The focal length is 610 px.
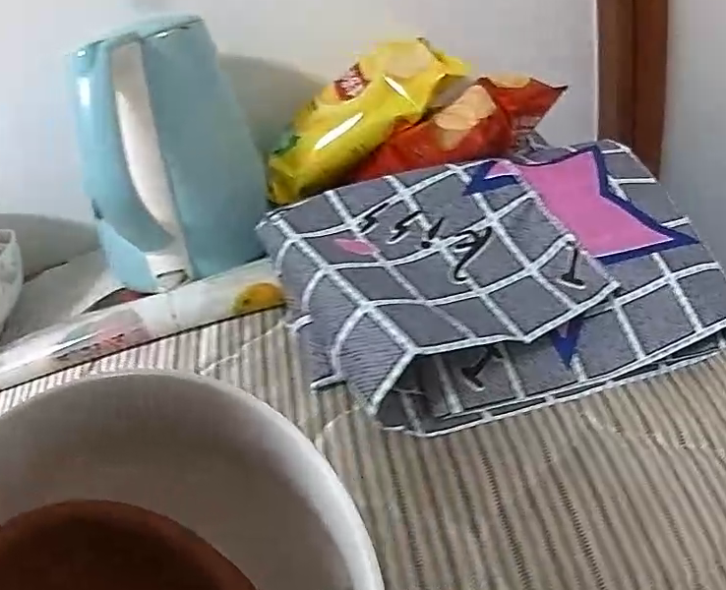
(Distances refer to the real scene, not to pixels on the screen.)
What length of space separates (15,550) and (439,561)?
20.2 centimetres

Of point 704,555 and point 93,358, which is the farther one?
point 93,358

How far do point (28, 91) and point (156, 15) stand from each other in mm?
135

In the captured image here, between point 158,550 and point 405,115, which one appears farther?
point 405,115

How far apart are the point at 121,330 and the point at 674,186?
1.738 ft

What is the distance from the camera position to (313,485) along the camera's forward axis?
4.15 inches

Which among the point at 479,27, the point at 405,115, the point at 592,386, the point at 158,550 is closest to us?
the point at 158,550

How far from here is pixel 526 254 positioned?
36.7cm

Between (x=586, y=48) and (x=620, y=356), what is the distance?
0.39 meters

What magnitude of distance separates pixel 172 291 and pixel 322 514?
0.34 meters

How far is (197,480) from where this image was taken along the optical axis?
0.421 ft

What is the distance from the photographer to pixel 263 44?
0.52m

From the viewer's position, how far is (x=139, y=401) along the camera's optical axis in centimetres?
13.0

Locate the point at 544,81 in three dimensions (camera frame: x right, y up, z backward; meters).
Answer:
(0.180, 0.229, -0.579)

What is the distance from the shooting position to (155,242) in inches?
15.90

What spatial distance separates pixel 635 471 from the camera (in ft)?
0.91

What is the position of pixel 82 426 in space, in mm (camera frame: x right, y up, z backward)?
(-68, -29, -133)

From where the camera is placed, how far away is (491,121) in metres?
0.40

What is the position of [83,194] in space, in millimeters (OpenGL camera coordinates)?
(-270, 113, -549)

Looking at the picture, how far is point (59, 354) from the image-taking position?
1.329 ft

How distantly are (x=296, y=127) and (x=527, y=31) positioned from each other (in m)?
0.25

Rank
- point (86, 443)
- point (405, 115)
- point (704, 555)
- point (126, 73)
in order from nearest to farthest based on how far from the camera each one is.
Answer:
1. point (86, 443)
2. point (704, 555)
3. point (126, 73)
4. point (405, 115)

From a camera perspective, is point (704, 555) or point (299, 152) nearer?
point (704, 555)
